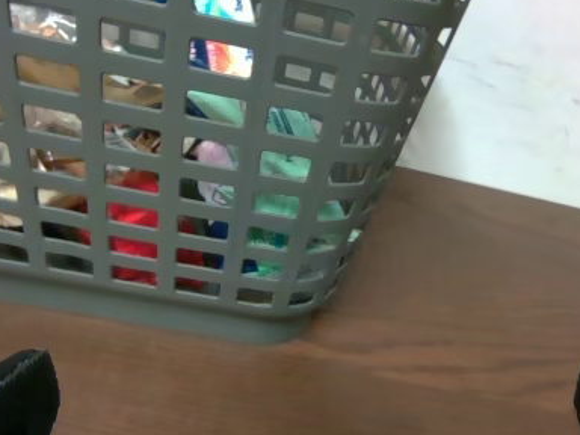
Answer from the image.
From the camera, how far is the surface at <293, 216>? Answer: approximately 25.8cm
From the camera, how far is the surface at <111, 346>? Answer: approximately 30.7cm
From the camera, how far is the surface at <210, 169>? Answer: approximately 23.8cm
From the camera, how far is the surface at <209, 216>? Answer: approximately 25.5cm
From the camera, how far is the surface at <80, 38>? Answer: approximately 20.4cm
